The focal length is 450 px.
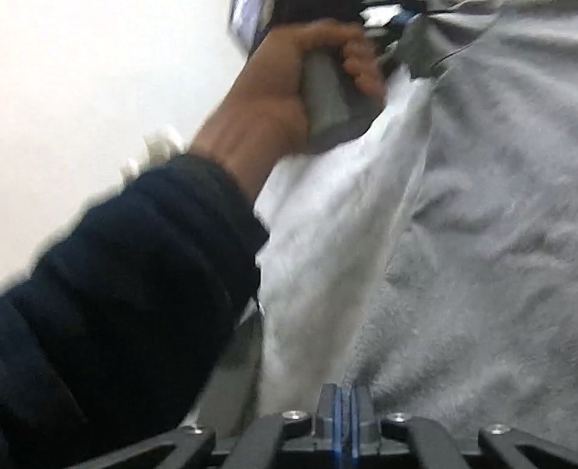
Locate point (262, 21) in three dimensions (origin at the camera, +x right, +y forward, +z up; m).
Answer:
(-0.026, 0.350, 0.177)

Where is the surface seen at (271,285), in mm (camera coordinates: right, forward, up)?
(-15, 371, -41)

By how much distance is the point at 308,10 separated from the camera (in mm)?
347

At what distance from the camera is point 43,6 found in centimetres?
163.7

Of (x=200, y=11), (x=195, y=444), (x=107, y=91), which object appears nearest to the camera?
(x=195, y=444)

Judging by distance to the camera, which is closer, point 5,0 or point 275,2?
point 275,2

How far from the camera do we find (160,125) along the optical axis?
6.192 ft

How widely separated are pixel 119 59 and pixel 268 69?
70.81 inches

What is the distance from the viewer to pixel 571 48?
0.792ft

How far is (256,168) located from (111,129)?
1.636 meters

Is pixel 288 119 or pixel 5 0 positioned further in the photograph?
pixel 5 0

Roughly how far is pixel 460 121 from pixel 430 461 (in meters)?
0.278

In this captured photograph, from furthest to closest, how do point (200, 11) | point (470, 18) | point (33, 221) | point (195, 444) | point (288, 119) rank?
1. point (200, 11)
2. point (33, 221)
3. point (470, 18)
4. point (288, 119)
5. point (195, 444)

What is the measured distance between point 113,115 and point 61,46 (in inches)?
16.54

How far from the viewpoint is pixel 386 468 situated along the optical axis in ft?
0.289

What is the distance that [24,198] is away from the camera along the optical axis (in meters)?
1.489

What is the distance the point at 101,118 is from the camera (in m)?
1.729

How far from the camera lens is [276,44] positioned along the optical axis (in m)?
0.329

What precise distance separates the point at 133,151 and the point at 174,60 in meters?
0.517

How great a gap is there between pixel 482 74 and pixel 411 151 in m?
0.089

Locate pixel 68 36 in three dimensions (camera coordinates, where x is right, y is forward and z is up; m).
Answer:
(-0.980, 1.695, 0.881)

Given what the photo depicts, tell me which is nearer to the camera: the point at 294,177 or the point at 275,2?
the point at 275,2

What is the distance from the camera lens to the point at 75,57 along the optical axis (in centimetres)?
170.3
